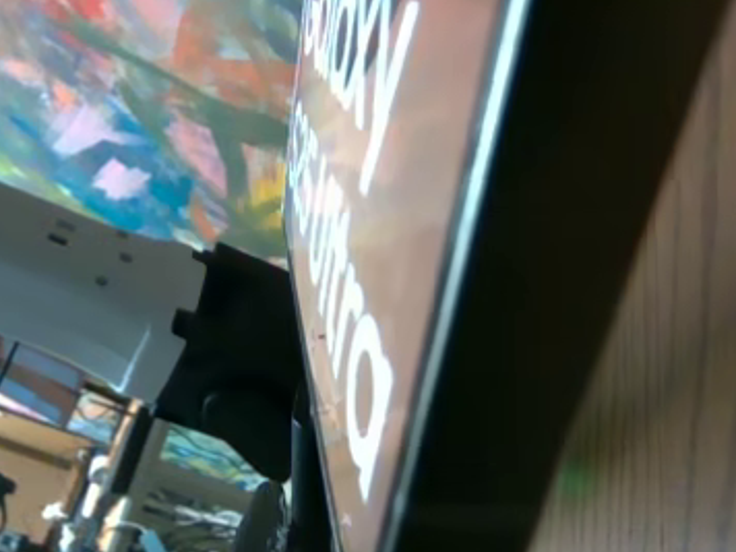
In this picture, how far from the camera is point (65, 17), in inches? 37 in
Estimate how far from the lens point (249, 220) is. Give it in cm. 131 cm
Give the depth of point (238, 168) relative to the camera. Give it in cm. 118 cm
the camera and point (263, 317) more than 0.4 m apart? no
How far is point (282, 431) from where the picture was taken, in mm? 300 mm
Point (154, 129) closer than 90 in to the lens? yes
